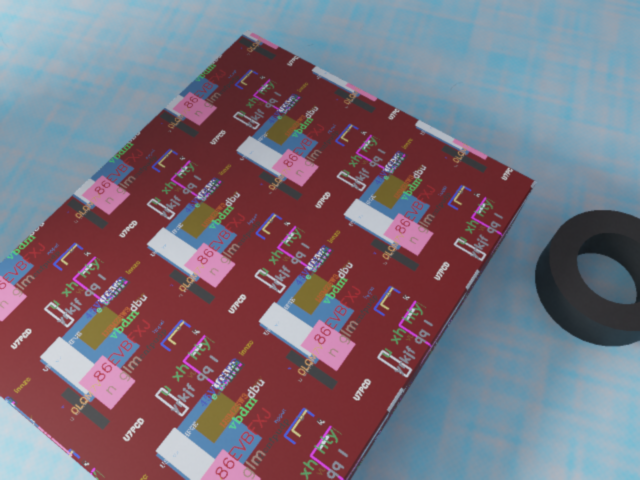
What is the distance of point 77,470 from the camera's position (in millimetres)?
226

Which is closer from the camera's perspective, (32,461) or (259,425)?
(259,425)

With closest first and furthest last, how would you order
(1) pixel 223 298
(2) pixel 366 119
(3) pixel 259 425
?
(3) pixel 259 425 → (1) pixel 223 298 → (2) pixel 366 119

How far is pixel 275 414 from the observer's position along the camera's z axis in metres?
0.19

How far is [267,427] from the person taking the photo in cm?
19.1

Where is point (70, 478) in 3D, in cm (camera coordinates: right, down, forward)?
(-9.3, 8.9, 22.4)

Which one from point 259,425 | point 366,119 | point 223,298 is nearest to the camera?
point 259,425

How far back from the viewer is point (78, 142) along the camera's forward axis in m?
0.30

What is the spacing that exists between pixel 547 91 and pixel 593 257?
0.10 metres

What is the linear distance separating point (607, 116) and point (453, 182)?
0.405 ft

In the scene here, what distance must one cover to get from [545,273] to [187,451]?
157mm

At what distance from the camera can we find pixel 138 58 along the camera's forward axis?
0.32 meters

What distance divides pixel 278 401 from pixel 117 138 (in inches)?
6.71

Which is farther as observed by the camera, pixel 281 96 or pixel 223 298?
pixel 281 96

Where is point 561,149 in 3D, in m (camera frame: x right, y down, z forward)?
(0.118, -0.044, 0.295)

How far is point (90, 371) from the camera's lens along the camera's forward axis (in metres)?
0.20

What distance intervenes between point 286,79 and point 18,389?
15.9 cm

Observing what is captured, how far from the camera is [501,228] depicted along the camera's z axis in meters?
0.23

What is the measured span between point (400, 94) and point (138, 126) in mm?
135

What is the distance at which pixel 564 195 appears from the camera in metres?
0.28

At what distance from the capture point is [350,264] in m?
0.22

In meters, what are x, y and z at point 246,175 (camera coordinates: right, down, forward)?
(-0.029, -0.025, 0.237)
